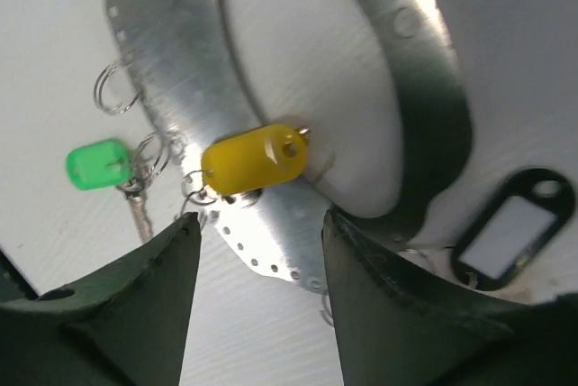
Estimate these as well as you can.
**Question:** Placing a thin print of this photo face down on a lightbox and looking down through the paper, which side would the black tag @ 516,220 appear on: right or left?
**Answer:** left

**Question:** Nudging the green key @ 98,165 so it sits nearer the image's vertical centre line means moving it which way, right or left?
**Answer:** right

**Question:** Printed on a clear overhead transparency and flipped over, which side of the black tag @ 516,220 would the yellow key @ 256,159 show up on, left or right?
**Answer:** right

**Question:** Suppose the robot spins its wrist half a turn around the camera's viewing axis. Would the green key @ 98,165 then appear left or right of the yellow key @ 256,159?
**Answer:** right

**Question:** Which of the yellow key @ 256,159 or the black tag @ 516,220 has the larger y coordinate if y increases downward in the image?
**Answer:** the black tag

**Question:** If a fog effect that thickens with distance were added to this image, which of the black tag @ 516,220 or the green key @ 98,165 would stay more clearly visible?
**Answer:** the black tag

